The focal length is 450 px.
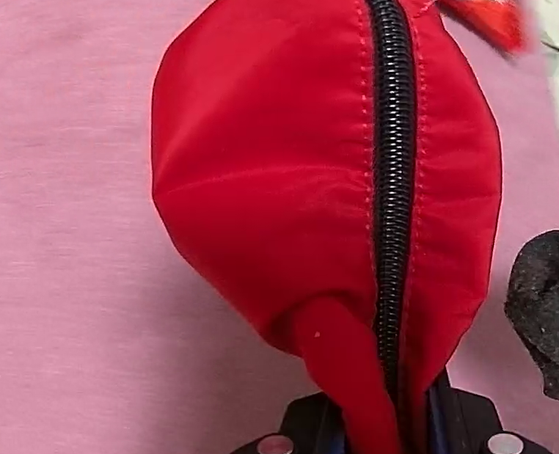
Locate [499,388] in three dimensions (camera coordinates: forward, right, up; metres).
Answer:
(0.211, 0.116, -0.088)

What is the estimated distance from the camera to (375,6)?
0.087 meters

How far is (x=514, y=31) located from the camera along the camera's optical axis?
210 mm

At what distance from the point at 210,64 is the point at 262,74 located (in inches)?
0.63

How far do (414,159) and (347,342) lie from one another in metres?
0.039

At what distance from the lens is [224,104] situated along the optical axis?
0.091m

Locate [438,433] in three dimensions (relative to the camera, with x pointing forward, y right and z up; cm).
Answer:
(8.2, 3.1, -4.3)

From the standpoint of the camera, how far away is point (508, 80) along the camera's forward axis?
8.74 inches

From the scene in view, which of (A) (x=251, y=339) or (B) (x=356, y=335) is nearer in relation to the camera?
(B) (x=356, y=335)

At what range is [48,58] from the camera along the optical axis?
0.171 meters

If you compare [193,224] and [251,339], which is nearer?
[193,224]

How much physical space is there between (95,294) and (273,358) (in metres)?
0.079

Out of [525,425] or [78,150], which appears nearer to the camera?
[78,150]

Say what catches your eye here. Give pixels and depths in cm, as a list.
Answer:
- pink bed [20, 273]: 16.6 cm
- red zipped pouch [326, 142]: 8.8 cm

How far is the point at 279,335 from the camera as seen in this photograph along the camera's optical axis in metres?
0.098

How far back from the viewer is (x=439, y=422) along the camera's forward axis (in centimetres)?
8.5

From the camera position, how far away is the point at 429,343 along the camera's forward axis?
9.3 centimetres
